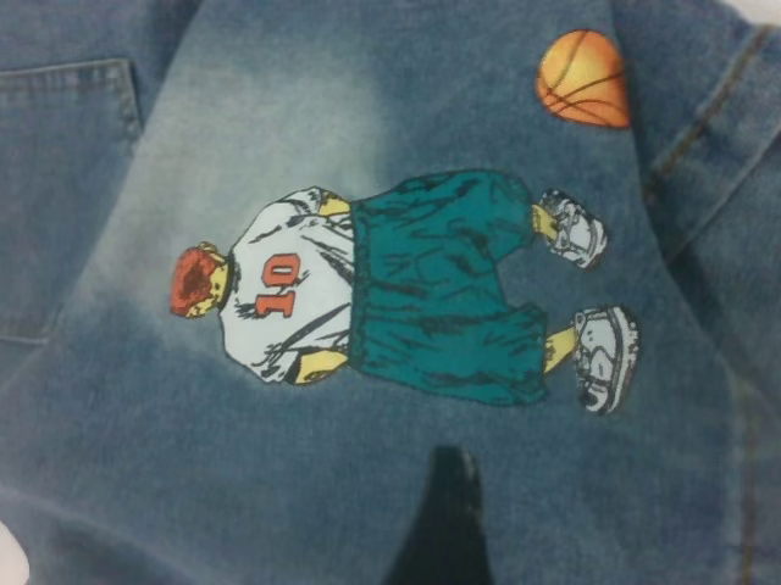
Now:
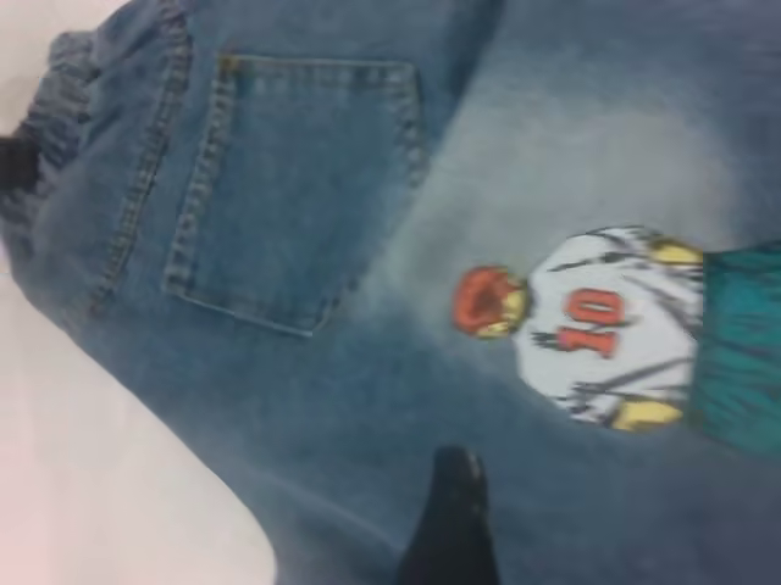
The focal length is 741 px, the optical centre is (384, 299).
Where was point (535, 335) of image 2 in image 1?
[238, 308]
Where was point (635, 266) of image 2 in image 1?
[309, 224]
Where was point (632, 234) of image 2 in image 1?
[310, 195]
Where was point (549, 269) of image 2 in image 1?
[250, 242]
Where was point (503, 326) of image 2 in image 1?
[210, 302]
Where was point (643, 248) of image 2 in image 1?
[316, 206]
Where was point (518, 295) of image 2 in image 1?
[222, 270]
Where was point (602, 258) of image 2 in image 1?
[288, 223]
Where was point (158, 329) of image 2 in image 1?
out of view
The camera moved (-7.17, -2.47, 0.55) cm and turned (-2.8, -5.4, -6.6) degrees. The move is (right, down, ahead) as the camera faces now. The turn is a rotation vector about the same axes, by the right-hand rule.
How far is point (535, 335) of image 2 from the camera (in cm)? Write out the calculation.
In image 1: (238, 308)
Lens distortion: small
Without the rotation = (238, 308) rotated by (2.8, 5.4, 6.6) degrees = (311, 259)
Shift in x = 311 - 535 = -224 px
Pixels from centre = 311 - 384 = -73 px
Depth = (focal length * move right - pixels from centre * move ahead) / shift = (741 * (-7.17) - (-73) * 0.55) / (-224) = (-5312.97 - (-40.15)) / (-224) = -5272.82 / (-224) = 23.5 cm
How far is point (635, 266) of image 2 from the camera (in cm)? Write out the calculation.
In image 1: (309, 224)
Lens distortion: small
Without the rotation = (309, 224) rotated by (2.8, 5.4, 6.6) degrees = (390, 184)
Shift in x = 390 - 635 = -245 px
Pixels from centre = 390 - 384 = 6 px
Depth = (focal length * move right - pixels from centre * move ahead) / shift = (741 * (-7.17) - 6 * 0.55) / (-245) = (-5312.97 - 3.3) / (-245) = -5316.27 / (-245) = 21.7 cm
